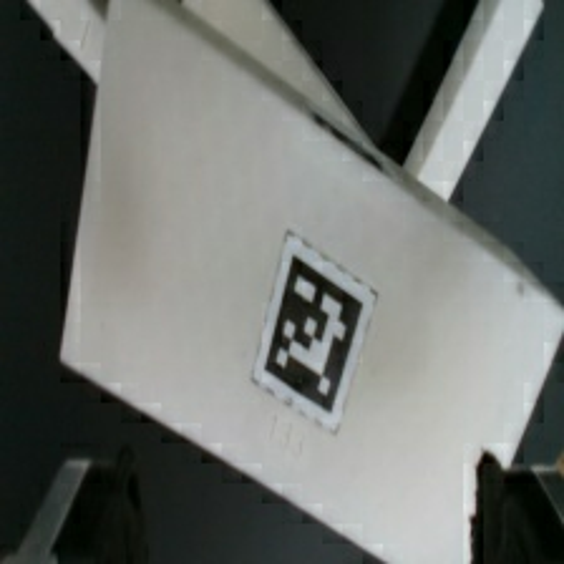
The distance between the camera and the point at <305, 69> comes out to 130 mm.
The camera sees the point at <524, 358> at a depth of 103 mm.
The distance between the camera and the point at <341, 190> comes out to 95 mm.
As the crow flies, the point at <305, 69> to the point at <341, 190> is 44 mm.
